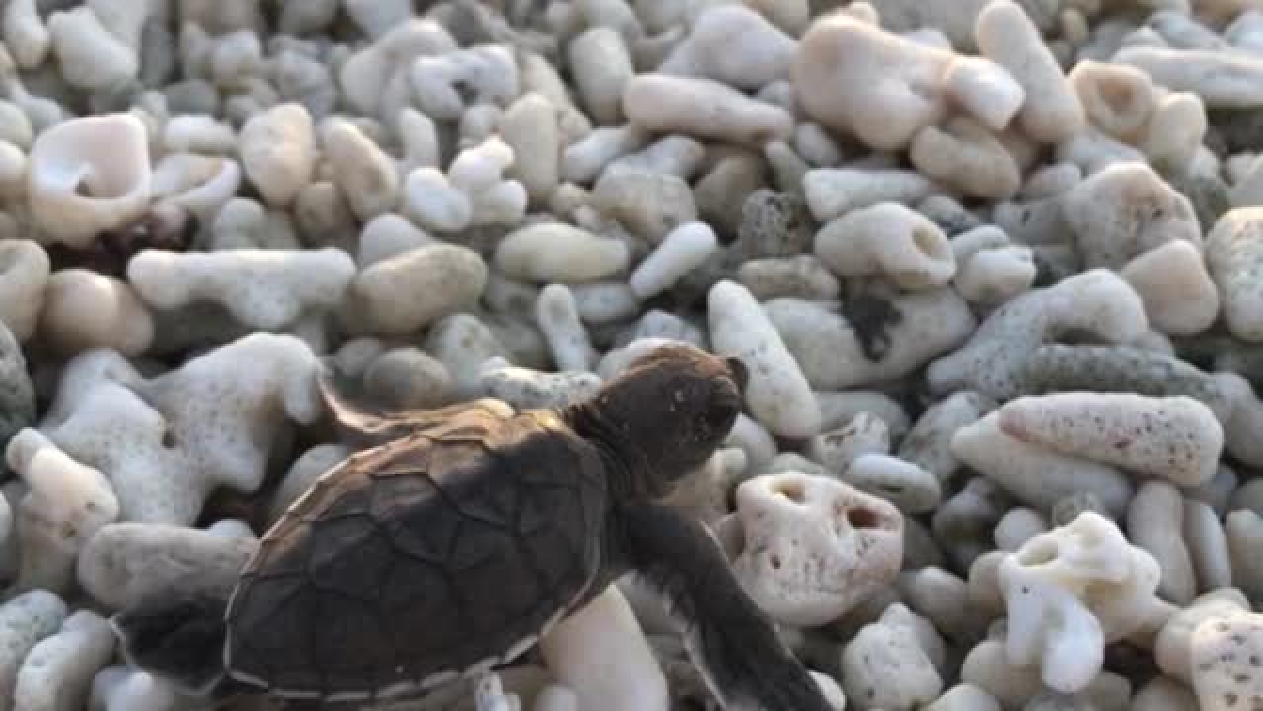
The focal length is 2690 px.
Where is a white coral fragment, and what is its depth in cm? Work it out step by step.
Location: (184, 421)
Edges: (62, 449), (314, 390)
Apparent span = √((314 - 62)² + (449 - 390)²) = 259 px
Real span ≈ 3.1 cm
Depth = focal length × real span / apparent span = 2690 × 3.1 / 259 = 32.2 cm
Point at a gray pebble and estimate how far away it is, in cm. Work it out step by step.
Location: (158, 563)
Edges: (79, 569), (253, 552)
Apparent span = √((253 - 79)² + (569 - 552)²) = 175 px
Real span ≈ 1.9 cm
Depth = focal length × real span / apparent span = 2690 × 1.9 / 175 = 29.2 cm
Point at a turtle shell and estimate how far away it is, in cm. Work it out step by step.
Location: (423, 559)
Edges: (225, 662), (600, 465)
Apparent span = √((600 - 225)² + (662 - 465)²) = 424 px
Real span ≈ 4.4 cm
Depth = focal length × real span / apparent span = 2690 × 4.4 / 424 = 27.9 cm
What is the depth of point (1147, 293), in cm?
34.2
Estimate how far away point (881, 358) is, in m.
0.34
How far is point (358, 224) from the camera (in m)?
0.36
